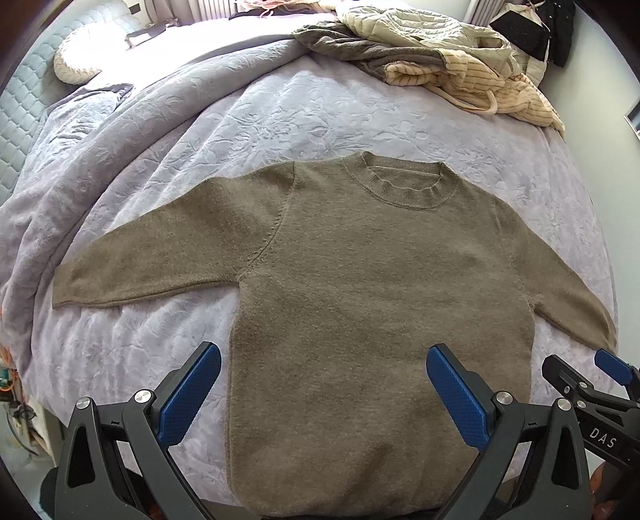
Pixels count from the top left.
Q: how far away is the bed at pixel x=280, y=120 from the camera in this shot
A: 356mm.
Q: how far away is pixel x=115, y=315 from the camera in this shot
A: 252mm.
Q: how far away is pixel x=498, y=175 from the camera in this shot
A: 338mm.
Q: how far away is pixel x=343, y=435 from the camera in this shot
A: 207mm.
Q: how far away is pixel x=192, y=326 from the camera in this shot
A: 258mm.
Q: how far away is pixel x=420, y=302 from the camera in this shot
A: 265mm.
